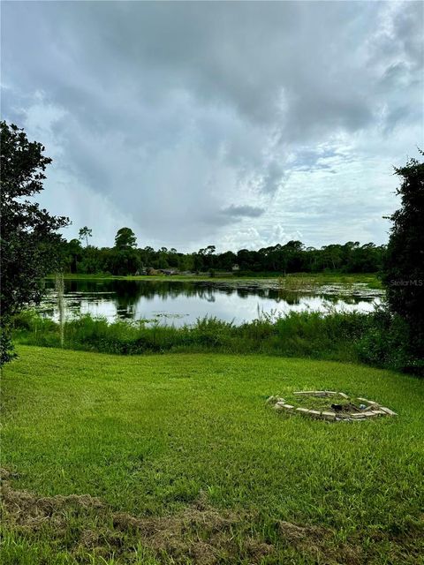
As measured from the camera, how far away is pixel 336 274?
5584cm

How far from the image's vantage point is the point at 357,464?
3168 mm

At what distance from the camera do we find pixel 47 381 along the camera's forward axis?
20.2 ft

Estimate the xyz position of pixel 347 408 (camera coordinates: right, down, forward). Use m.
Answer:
(1.73, 1.61, 4.76)

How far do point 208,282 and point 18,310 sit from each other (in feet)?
148

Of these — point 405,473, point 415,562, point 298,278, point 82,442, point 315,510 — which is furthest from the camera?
point 298,278

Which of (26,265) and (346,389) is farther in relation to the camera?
(346,389)

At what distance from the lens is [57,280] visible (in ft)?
34.3

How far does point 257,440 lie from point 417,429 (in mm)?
1827

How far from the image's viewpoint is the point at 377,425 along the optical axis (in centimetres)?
417

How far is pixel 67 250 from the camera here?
18.1ft

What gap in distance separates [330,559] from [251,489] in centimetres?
79

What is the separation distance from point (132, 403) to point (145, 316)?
40.6 feet

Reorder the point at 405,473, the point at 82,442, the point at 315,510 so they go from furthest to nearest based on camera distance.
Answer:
the point at 82,442 → the point at 405,473 → the point at 315,510

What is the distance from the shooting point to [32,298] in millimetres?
5035

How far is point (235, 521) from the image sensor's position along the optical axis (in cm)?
242

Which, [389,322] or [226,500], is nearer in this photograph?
[226,500]

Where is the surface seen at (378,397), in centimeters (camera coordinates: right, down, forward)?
(243, 168, 544)

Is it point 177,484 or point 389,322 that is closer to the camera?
point 177,484

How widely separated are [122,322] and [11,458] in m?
7.86

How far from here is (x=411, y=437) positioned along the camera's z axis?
380cm

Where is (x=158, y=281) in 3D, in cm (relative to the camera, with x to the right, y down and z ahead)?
(-789, -20, 5500)

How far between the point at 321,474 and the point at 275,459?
0.42 m
